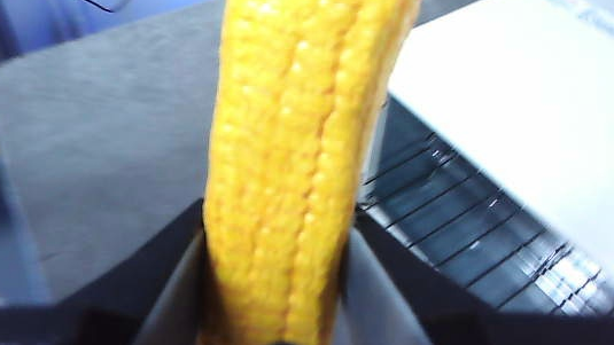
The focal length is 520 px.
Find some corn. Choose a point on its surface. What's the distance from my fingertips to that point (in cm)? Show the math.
Where the fingertips would meet: pixel (274, 211), depth ≈ 13.4 cm
Corn: pixel (308, 124), depth ≈ 9.3 cm
Ahead = object depth − fingertip depth = 9.3 − 13.4 = -4.1 cm
Right of the fingertips ≈ 0.6 cm
Down from the fingertips ≈ -2.4 cm
Distance = √(ahead² + right² + down²) = √((-4.1)² + 0.6² + (-2.4)²) = 4.8 cm
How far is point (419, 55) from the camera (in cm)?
38.3
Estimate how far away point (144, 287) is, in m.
0.086
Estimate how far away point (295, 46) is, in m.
0.089
